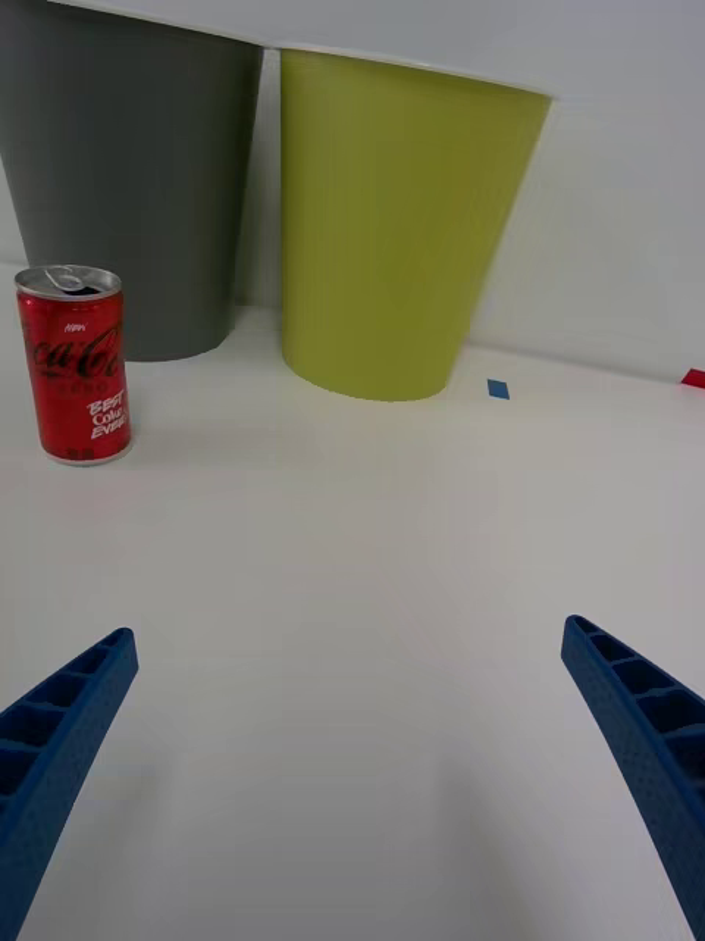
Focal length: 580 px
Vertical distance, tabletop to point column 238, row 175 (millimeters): 143
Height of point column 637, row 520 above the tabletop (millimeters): 0
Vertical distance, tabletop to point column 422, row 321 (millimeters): 71
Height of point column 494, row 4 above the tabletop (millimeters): 285
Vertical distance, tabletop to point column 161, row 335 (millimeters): 22
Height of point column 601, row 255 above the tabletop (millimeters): 114
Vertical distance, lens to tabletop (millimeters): 213
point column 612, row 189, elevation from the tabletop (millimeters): 172
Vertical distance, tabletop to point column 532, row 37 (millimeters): 269
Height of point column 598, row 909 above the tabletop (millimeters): 0
